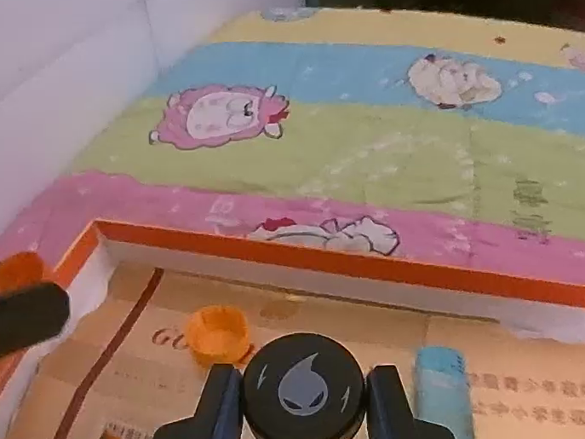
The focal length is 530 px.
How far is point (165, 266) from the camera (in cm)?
28.4
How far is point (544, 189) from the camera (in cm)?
31.9
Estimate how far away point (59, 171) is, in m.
0.395
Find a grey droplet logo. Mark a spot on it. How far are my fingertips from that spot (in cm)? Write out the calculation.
Where the fingertips would meet: at (314, 388), depth ≈ 12.9 cm
Grey droplet logo: at (301, 392), depth ≈ 11.6 cm
Forward = object depth - fingertip depth = 11.6 - 12.9 = -1.3 cm
Right of the fingertips ≈ -0.3 cm
Down from the fingertips ≈ -0.3 cm
Total distance = √(forward² + right² + down²) = √((-1.3)² + (-0.3)² + (-0.3)²) = 1.4 cm
